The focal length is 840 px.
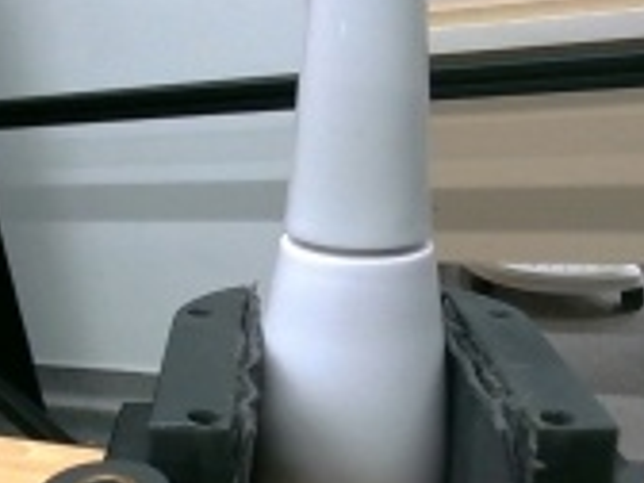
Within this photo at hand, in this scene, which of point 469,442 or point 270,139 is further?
point 270,139

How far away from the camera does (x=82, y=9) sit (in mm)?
1441

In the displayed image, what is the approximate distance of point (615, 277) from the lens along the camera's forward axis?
1.809 m

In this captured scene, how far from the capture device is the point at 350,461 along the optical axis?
3.52 inches

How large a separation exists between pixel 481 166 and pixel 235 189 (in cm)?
41.4

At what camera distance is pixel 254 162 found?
142.3cm

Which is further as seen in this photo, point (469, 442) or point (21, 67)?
point (21, 67)

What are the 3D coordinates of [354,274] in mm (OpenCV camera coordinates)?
(3, 4, 88)

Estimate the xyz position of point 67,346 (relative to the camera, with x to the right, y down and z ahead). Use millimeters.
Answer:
(-540, 224, 1724)

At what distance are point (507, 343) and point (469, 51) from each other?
114.4 centimetres

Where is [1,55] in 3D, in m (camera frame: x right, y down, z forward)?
(-0.589, -0.340, 1.524)

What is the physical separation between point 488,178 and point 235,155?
420 millimetres

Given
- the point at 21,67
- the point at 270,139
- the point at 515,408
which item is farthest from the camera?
the point at 21,67

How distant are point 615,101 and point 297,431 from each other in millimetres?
1255

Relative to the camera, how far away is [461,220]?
1.392 m

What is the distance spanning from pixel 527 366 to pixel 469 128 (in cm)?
127.5

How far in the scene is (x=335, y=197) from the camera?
8.8 cm

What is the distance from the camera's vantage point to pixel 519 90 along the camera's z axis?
0.980m

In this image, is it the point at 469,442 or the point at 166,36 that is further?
the point at 166,36

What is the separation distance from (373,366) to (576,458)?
24 mm

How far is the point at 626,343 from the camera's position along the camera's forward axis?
5.614 feet

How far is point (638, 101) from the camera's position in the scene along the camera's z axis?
4.068 ft

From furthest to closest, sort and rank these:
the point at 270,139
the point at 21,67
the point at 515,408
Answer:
the point at 21,67, the point at 270,139, the point at 515,408
